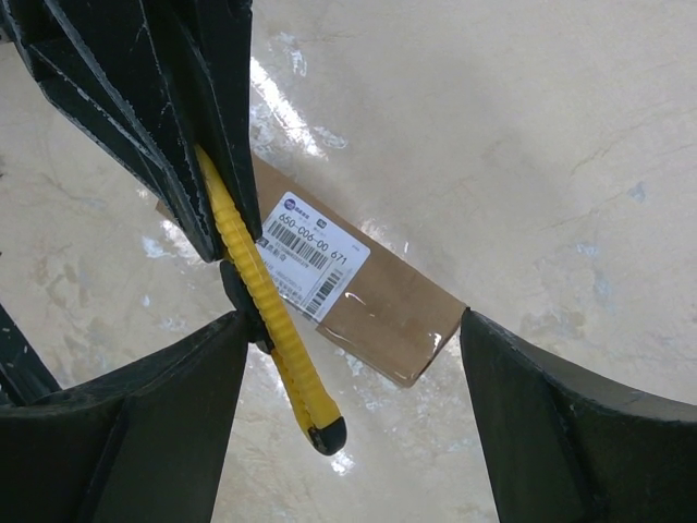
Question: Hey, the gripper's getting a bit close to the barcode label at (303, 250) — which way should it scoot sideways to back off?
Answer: right

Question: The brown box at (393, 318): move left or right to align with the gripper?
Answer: left

